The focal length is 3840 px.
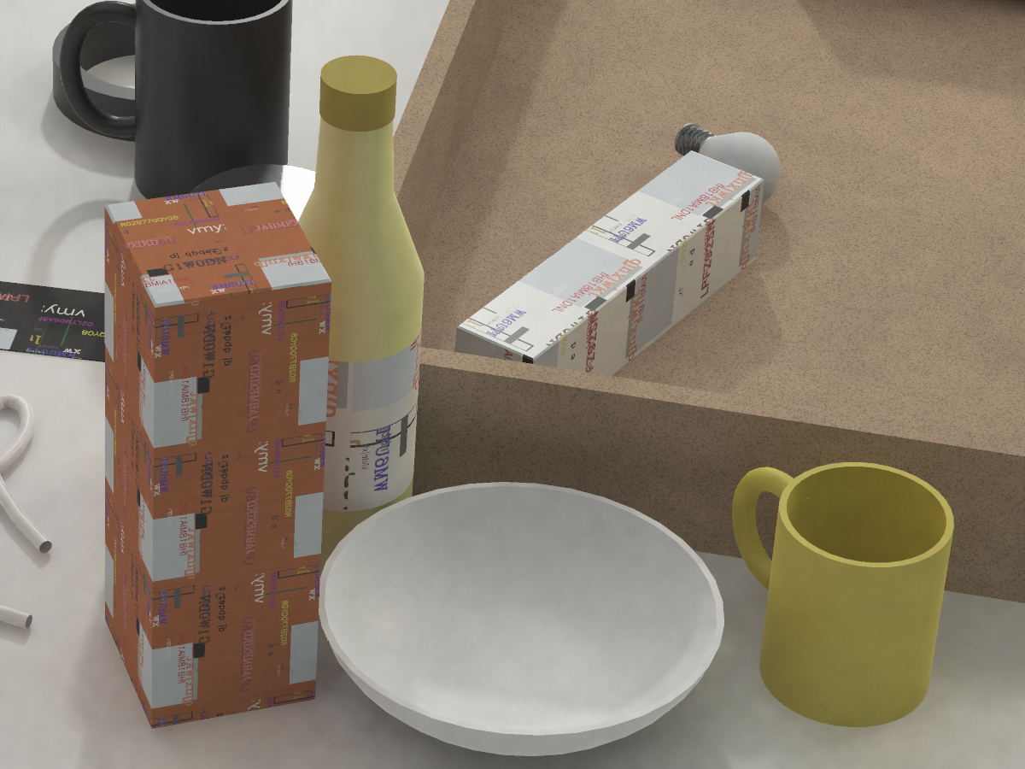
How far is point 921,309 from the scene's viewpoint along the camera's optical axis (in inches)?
71.07

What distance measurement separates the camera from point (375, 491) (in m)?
1.586

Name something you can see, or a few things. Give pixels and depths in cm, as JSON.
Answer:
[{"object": "mug", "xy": [842, 608], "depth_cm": 152.2}]

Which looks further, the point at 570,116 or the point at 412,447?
the point at 570,116

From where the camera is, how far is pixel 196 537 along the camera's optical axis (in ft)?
4.855

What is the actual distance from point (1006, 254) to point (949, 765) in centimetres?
38.3

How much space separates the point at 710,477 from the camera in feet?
5.323

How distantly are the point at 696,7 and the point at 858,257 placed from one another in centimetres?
24.7

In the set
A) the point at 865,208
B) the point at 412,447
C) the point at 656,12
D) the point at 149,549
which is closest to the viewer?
the point at 149,549

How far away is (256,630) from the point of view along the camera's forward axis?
1.517 meters

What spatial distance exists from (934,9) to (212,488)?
2.330 feet

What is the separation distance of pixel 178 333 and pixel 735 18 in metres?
0.672

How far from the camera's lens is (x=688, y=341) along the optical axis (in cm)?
177.2

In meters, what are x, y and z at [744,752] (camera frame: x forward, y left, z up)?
(1.538, -0.093, -0.147)

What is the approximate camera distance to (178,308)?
4.646 feet

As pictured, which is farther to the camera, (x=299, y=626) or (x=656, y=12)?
(x=656, y=12)

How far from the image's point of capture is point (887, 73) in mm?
1986

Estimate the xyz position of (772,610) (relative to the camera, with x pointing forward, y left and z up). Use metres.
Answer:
(1.554, -0.105, -0.091)
